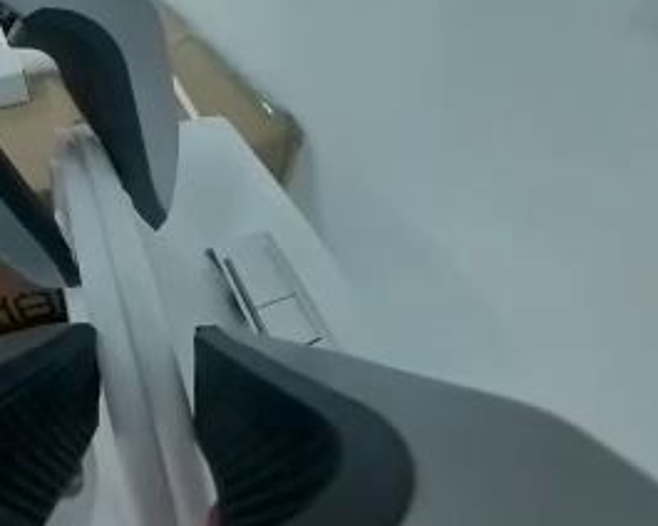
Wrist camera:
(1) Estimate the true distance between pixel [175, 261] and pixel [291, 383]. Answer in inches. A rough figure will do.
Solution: 6 in
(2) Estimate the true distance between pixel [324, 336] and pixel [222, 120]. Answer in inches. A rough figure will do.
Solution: 8 in
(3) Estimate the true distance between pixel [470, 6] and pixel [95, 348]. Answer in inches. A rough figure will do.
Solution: 12 in
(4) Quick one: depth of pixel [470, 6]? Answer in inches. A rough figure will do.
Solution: 10 in
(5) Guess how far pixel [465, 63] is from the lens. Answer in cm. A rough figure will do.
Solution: 27 cm
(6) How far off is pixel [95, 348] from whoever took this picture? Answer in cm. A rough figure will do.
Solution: 10 cm
